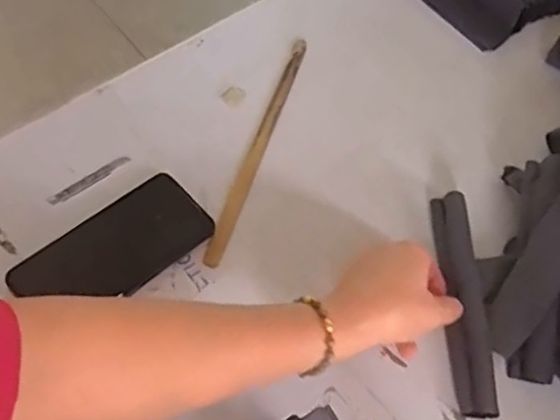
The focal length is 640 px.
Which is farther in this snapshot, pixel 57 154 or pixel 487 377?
pixel 57 154

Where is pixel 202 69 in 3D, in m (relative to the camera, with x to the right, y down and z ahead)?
(-0.079, -0.143, 0.650)

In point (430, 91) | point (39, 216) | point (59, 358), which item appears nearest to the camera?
point (59, 358)

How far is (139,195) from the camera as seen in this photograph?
1.871ft

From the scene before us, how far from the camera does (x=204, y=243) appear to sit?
0.558 meters

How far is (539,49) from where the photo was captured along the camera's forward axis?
69.3cm

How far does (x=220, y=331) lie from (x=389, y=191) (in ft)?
0.806

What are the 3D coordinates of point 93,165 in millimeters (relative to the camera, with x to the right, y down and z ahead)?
(-174, -42, 596)

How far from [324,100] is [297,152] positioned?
0.220ft

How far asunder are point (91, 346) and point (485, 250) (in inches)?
13.67

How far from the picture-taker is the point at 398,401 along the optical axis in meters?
0.510

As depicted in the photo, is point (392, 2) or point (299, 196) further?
point (392, 2)

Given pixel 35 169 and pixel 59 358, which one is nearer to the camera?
pixel 59 358

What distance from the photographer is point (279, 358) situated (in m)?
0.413

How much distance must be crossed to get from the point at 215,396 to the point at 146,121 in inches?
12.25

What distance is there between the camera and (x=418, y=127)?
61.5 centimetres

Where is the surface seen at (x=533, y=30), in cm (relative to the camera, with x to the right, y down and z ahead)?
(27.5, -19.5, 70.4)

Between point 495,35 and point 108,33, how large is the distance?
5.785 ft

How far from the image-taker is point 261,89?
0.647 meters

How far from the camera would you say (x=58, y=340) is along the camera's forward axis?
349 millimetres

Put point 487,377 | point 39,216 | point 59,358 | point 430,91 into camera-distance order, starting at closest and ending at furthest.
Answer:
point 59,358 → point 487,377 → point 39,216 → point 430,91

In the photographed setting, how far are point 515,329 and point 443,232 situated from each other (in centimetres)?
9.9

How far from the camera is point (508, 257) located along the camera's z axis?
554mm
